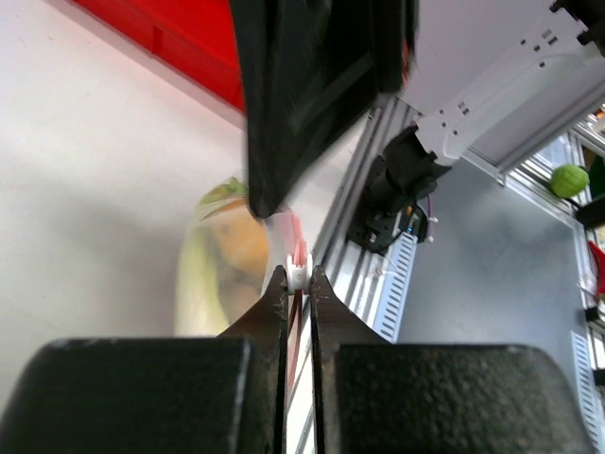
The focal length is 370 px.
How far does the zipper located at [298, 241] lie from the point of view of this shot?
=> Maybe 14.8 centimeters.
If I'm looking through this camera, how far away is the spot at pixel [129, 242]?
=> It's about 43.1 centimeters away.
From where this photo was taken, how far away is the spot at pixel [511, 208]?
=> Roughly 77.3 centimeters from the viewpoint.
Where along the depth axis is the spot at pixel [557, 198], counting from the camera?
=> Somewhere near 87.2 centimeters.
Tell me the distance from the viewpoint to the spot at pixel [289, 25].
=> Around 12.9 centimeters.
